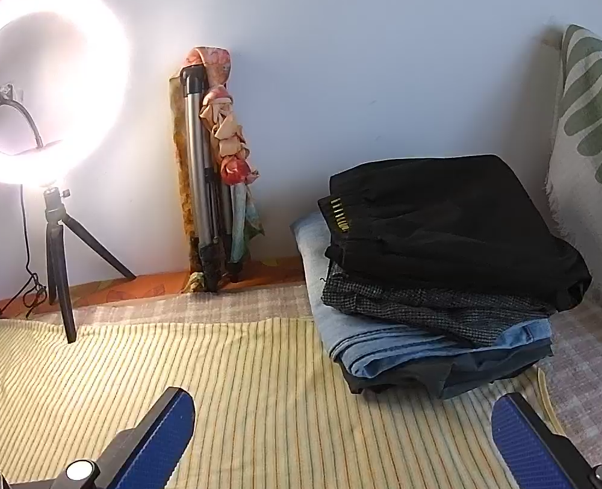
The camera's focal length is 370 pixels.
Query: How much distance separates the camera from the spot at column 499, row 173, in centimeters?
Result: 40.3 centimeters
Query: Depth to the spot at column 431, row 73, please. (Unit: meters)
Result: 0.495 meters
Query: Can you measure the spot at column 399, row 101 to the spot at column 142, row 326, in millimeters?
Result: 473 millimeters
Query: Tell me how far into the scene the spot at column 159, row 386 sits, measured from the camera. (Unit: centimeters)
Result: 35.5 centimeters
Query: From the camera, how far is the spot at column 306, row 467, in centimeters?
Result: 25.9 centimeters
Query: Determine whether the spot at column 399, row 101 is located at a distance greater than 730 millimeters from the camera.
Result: nope
